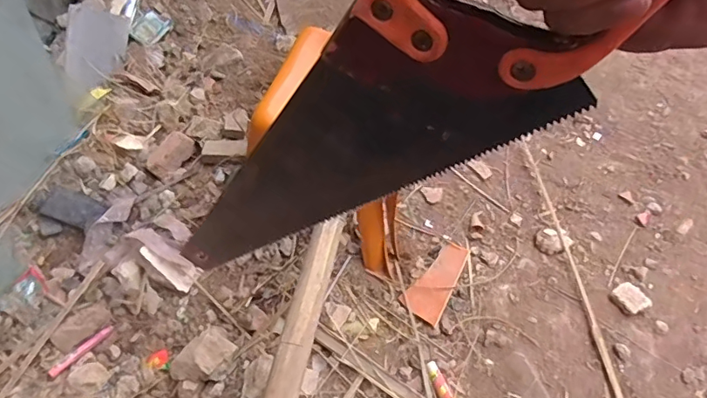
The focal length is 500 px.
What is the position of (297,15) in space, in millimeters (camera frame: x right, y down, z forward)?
(-133, -437, 1198)

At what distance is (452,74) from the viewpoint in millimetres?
273

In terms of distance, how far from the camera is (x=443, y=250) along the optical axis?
87.2 cm

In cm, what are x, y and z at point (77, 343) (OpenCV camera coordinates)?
(-40.3, 21.0, 73.5)

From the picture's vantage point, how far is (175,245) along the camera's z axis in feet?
2.68

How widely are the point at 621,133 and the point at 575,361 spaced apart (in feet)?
1.66

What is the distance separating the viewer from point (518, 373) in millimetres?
761

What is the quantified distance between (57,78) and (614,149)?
1.07 metres

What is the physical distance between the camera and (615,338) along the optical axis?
2.580ft

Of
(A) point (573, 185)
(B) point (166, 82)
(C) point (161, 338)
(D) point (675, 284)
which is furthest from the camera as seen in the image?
(B) point (166, 82)

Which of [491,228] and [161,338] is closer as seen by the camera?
[161,338]

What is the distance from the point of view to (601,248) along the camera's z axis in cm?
88.0

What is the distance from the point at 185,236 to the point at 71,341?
0.22m

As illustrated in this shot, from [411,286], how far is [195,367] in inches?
13.92

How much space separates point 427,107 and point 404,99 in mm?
14

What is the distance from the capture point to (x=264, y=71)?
1.09 m

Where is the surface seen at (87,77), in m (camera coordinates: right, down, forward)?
(-0.509, -0.233, 0.962)

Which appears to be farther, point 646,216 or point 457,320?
point 646,216

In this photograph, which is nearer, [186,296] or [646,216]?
[186,296]

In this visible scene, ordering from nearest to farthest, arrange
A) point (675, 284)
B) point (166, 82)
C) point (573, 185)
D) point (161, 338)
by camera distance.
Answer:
point (161, 338) < point (675, 284) < point (573, 185) < point (166, 82)

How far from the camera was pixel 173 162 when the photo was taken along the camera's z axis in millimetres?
929

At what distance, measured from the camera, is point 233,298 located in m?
0.79

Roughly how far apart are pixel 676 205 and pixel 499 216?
33.2 cm
